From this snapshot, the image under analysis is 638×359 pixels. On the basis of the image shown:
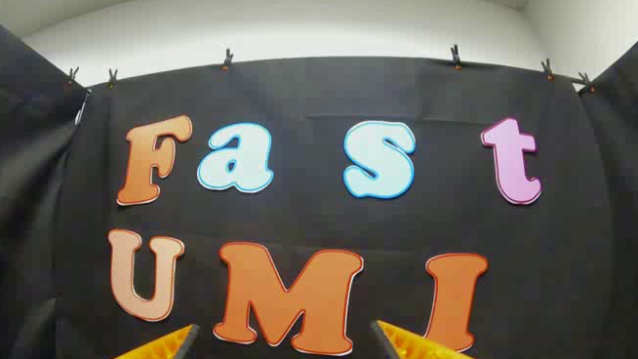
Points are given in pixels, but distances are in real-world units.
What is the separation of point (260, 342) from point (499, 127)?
0.874 m

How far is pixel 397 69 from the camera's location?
88.2 cm

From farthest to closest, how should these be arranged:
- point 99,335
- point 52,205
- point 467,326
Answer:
point 52,205
point 99,335
point 467,326

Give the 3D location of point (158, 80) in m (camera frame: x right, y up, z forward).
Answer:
(-0.579, 0.431, 1.024)

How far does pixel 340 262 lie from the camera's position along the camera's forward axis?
681mm

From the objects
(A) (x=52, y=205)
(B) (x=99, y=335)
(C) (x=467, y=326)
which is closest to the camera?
(C) (x=467, y=326)

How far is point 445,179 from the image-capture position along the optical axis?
730 millimetres

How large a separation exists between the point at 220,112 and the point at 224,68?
21.4cm

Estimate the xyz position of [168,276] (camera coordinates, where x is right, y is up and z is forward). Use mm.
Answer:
(-393, -293, 738)

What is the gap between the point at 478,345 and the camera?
22.08 inches

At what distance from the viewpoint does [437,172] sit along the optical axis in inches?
29.10

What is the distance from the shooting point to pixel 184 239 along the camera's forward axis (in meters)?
0.769

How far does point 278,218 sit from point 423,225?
34.0 centimetres

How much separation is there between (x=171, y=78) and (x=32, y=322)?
113.9 cm

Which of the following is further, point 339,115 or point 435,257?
point 339,115

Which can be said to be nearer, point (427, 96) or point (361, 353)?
point (361, 353)

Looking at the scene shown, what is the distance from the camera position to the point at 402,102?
0.832 m

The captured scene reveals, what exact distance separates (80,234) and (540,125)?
149.4 centimetres

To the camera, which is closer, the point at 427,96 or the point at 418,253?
the point at 418,253

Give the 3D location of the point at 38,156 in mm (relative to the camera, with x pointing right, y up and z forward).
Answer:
(-997, 116, 819)

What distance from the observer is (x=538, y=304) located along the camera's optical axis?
57.2 cm

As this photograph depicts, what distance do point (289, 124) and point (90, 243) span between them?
76.9 cm

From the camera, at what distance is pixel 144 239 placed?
2.602 feet
